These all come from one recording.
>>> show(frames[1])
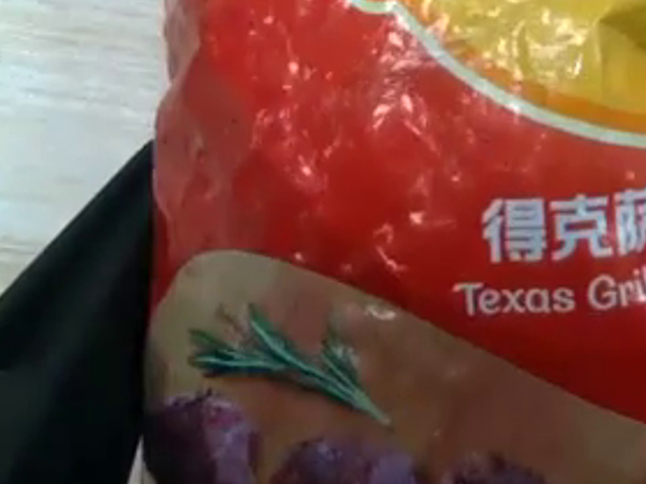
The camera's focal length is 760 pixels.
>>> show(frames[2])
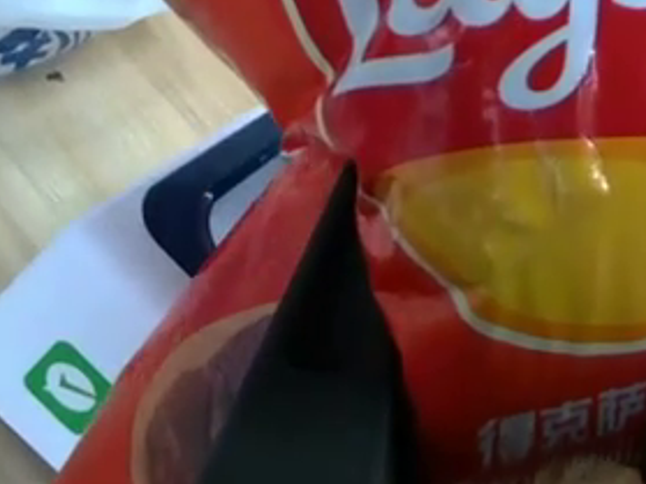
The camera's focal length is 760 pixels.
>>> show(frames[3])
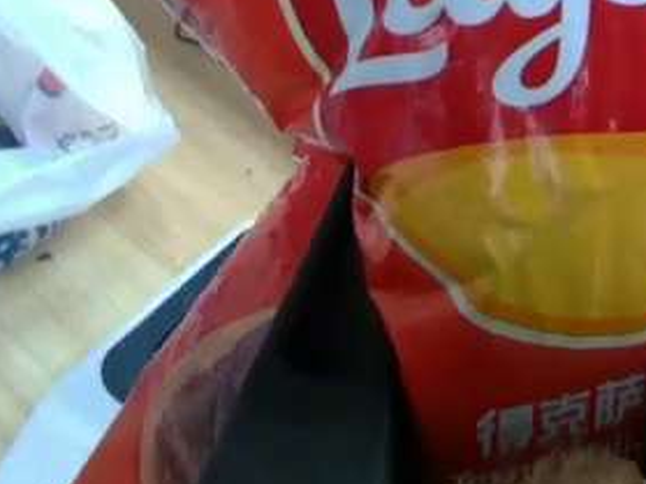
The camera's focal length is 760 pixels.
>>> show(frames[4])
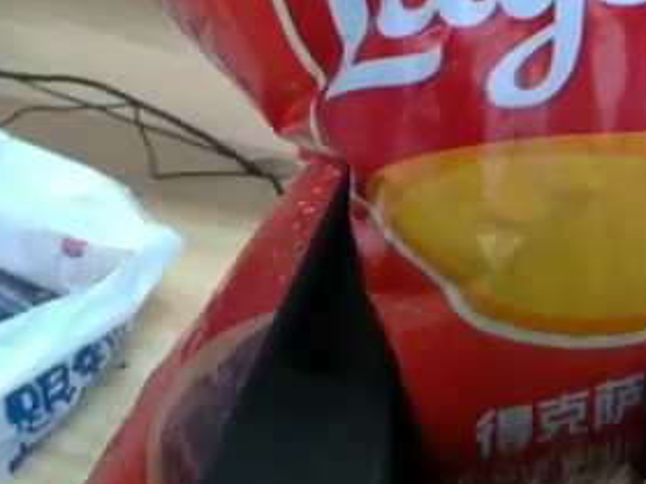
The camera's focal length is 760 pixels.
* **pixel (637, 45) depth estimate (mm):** 61
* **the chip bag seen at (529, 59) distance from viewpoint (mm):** 61
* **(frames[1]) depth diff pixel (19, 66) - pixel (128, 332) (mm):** 76
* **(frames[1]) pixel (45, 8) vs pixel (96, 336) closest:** pixel (96, 336)
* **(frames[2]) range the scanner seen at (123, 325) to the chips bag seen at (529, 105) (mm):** 134
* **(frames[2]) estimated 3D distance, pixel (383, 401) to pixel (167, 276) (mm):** 109
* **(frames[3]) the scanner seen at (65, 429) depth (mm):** 223
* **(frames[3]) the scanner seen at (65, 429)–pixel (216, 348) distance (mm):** 119
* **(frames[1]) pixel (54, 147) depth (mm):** 171
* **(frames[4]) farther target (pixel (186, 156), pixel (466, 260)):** pixel (186, 156)
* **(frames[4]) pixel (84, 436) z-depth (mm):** 374
